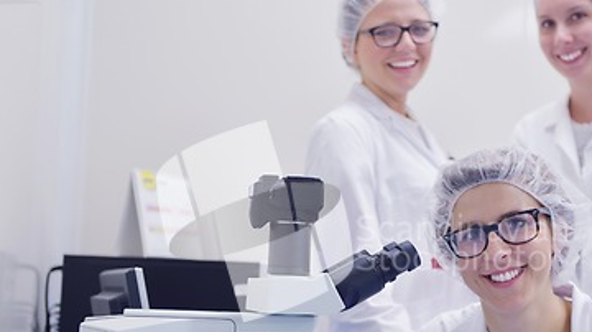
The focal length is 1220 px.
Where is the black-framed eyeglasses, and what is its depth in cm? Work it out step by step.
Pixel: (502, 229)
Opposite edges: (449, 247), (550, 214)
Size in the image = sqrt((550 - 449)^2 + (247 - 214)^2) = 106 px
Physical size ≈ 14.8 cm
Depth = focal length * physical size / size in the image = 1220 * 14.8 / 106 = 170.3 cm
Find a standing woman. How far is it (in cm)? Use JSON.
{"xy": [380, 189], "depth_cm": 208.0}
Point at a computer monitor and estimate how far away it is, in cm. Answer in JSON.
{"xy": [163, 296], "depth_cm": 196.6}
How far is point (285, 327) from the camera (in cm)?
138.6
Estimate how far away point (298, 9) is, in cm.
260.6
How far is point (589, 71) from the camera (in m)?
2.216
